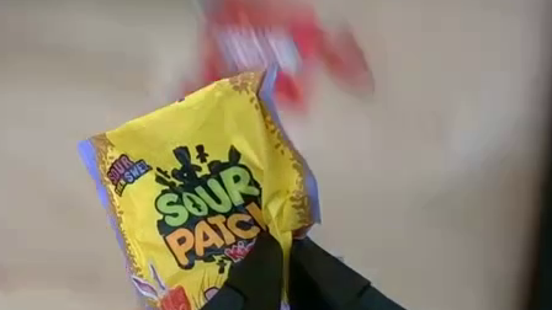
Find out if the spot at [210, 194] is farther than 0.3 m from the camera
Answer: Nope
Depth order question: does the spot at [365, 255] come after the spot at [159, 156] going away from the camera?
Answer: Yep
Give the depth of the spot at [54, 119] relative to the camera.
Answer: 0.292 m
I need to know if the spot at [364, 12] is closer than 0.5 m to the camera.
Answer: Yep
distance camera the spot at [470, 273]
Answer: 0.289 m
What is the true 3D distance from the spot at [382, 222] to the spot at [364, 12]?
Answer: 0.153 m
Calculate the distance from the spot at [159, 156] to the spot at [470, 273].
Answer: 0.257 m
